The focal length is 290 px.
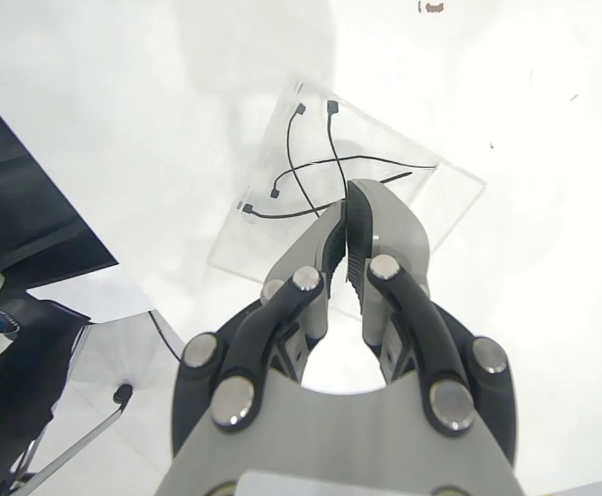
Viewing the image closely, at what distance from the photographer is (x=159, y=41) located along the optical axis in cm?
12.7

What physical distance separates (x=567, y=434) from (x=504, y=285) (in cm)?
21.6

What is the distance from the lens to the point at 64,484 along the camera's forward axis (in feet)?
5.97

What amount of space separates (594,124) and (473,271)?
0.11m

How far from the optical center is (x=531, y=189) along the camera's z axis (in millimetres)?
149

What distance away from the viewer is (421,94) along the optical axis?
5.00 inches

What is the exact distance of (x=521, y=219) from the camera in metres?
0.16

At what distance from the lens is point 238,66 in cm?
12.9

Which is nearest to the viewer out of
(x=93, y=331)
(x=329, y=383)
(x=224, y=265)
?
(x=224, y=265)

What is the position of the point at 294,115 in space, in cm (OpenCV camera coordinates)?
(-0.3, -6.8, 13.9)

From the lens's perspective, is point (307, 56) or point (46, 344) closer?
point (307, 56)

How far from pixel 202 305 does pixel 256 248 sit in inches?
2.34

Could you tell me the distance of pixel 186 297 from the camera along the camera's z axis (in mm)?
211

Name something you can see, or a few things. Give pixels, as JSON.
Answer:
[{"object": "clear sheet", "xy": [448, 190]}]

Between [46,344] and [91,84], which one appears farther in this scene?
[46,344]

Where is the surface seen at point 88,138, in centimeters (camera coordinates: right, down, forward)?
(-10.5, -5.7, 15.5)

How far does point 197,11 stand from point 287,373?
148 millimetres

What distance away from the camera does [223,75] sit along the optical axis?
0.434 ft
